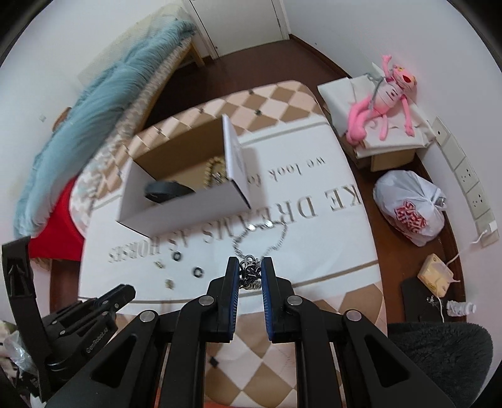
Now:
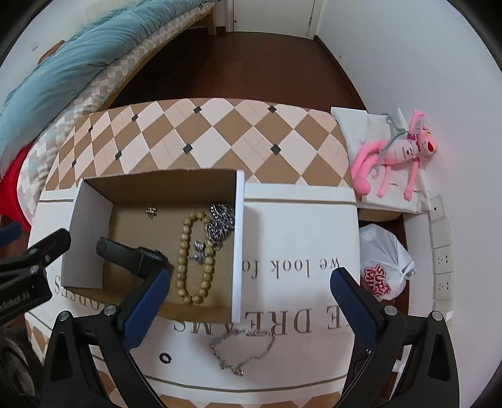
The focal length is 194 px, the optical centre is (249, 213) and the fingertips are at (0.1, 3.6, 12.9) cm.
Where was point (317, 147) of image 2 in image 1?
[288, 102]
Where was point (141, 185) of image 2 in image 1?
[170, 151]
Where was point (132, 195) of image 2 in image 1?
[166, 164]
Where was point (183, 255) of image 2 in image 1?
[206, 184]
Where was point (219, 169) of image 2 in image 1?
[211, 122]
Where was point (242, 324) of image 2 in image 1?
[255, 220]
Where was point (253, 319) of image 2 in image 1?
[263, 214]
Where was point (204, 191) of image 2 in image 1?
[209, 144]
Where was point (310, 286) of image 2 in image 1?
[304, 180]
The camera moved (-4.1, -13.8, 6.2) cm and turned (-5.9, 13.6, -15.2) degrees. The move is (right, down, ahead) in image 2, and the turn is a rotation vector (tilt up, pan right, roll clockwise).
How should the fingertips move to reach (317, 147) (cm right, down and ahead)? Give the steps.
Match in image 1: (288, 102)
Lens distortion: too large to triangulate
Estimated depth: about 25.9 cm
Right of the camera: about 9.9 cm
Down from the camera: about -9.6 cm
Offset = (right, down, depth) - fingertips = (9.9, -9.6, 25.9) - (0.1, 3.6, 12.9) = (9.8, -13.2, 13.0) cm
Is that point where the fingertips would close? no
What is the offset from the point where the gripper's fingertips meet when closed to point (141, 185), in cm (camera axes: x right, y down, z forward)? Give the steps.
Match in image 1: (170, 151)
Lens distortion: too large to triangulate
Estimated depth: about 17.5 cm
Right of the camera: about -11.1 cm
Down from the camera: about -2.9 cm
Offset = (right, down, depth) - fingertips = (-11.1, -2.9, 17.5) - (0.1, 3.6, 12.9) = (-11.2, -6.5, 4.6) cm
Is that point where the fingertips would close? no
